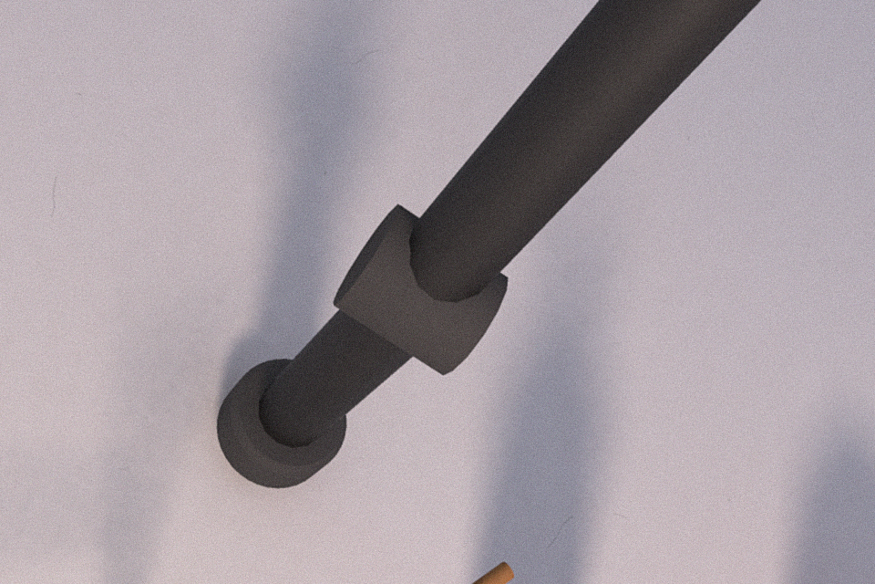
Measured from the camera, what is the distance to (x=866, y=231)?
39.11 inches

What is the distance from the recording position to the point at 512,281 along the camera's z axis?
74.6 centimetres

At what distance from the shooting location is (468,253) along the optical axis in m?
0.404

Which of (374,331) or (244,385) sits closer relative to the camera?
(374,331)

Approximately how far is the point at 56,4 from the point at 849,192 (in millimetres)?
754

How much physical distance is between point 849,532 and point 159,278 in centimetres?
56.6

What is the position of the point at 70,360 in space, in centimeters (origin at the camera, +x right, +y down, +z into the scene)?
(-20.6, 3.9, 56.5)

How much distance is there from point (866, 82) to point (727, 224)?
1.180 feet

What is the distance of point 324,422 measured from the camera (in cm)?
53.4

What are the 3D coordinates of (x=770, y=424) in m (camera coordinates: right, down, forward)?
(0.268, 0.107, 0.809)

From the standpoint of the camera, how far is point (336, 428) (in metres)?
0.585

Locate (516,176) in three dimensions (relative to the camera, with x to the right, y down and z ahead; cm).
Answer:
(3.0, -4.3, 37.6)

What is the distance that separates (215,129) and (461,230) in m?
0.335

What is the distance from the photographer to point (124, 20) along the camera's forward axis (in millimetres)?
685

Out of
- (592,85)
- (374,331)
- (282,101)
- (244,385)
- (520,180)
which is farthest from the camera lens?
(282,101)

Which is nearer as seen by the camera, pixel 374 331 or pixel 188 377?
pixel 374 331

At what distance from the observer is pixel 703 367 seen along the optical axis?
0.801 meters

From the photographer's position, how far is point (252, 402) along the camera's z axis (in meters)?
0.567

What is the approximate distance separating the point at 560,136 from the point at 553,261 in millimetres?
418

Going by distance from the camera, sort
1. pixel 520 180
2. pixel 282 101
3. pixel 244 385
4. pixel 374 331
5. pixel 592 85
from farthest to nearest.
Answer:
1. pixel 282 101
2. pixel 244 385
3. pixel 374 331
4. pixel 520 180
5. pixel 592 85

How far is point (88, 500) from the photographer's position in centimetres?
53.7

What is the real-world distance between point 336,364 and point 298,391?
0.047 m

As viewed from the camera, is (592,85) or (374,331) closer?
(592,85)
